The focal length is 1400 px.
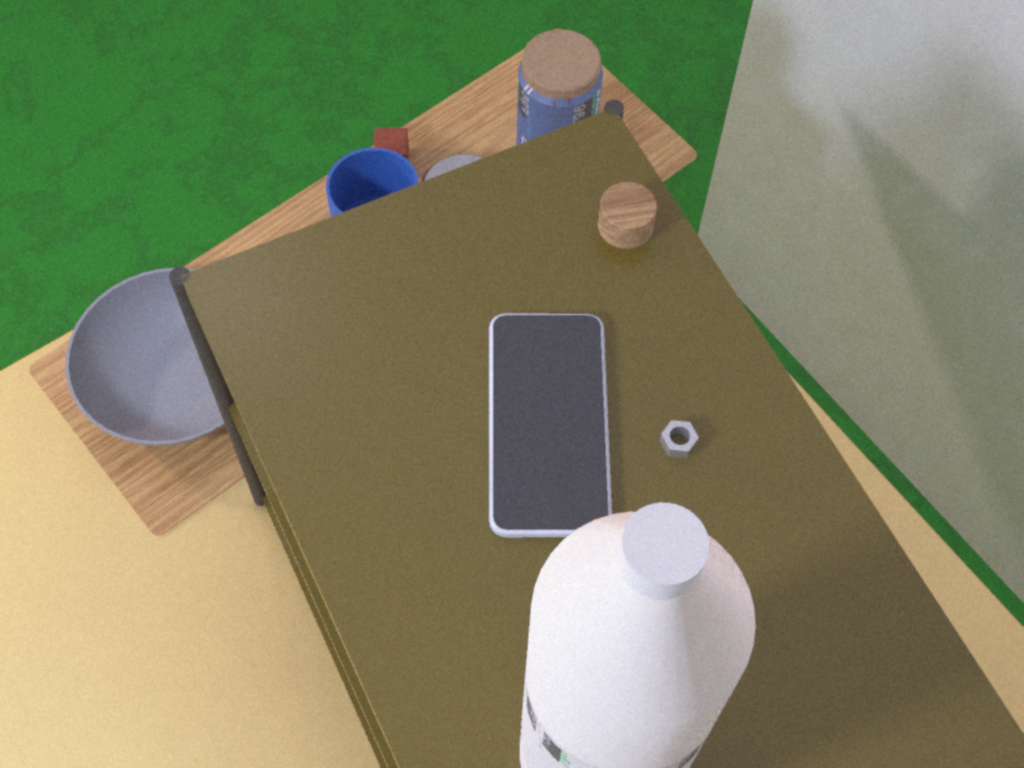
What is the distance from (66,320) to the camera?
6.704 feet

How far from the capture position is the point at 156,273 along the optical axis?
4.140ft

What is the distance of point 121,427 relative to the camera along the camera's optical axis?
121.9 centimetres

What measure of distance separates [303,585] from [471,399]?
376 millimetres

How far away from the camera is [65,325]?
2040mm

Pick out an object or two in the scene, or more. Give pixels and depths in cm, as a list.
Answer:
- bowl [140, 366]: 126.6 cm
- phone [548, 424]: 83.8 cm

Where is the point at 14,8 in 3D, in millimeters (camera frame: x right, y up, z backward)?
(-820, 619, -2316)

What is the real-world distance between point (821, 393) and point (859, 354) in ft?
0.47

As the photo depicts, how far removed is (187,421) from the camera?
1240 mm

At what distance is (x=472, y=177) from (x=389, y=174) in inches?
16.00

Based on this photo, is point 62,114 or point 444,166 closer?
point 444,166

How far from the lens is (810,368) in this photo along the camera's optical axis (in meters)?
2.01

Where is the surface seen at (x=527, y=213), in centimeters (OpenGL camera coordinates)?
(1.0, 11.1, -91.8)

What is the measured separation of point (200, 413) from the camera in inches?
48.98

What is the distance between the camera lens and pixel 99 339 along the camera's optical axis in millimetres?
1256

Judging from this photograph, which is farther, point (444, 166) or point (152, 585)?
point (444, 166)

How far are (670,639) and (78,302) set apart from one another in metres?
1.71
